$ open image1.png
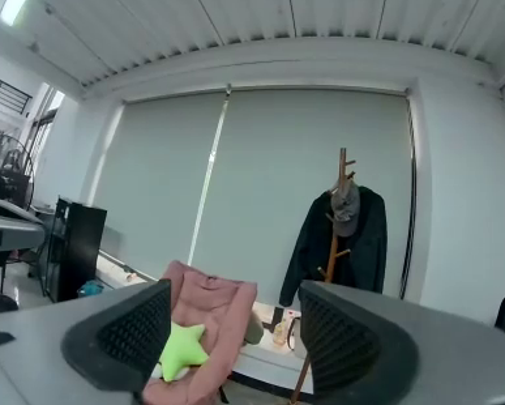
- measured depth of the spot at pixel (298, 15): 1.3 m
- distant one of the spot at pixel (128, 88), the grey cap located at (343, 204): The spot at pixel (128, 88)
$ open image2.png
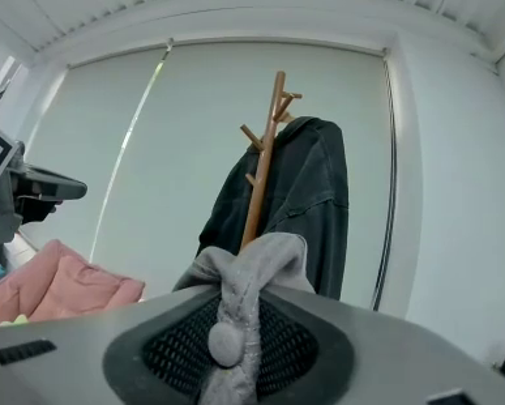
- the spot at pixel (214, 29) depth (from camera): 1.3 m
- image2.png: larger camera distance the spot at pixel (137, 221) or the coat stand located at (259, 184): The spot at pixel (137, 221)
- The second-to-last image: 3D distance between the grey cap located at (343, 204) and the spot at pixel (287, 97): 1.3 m
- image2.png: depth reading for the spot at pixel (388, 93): 1.1 m
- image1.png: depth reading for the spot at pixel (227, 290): 1.3 m
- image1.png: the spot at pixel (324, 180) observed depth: 1.6 m
